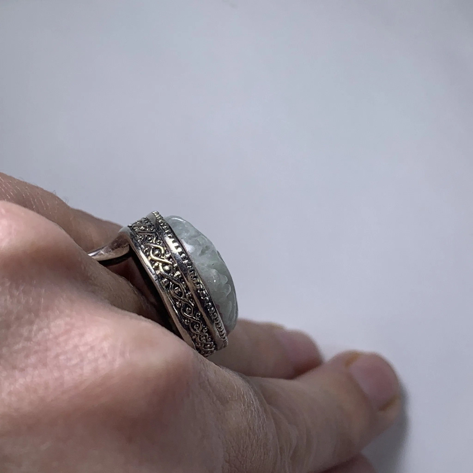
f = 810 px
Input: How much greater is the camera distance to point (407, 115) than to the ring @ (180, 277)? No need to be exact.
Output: 5cm.
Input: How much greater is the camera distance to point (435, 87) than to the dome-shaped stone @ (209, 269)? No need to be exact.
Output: 4cm.
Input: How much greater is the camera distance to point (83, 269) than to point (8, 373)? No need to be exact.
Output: 2cm.
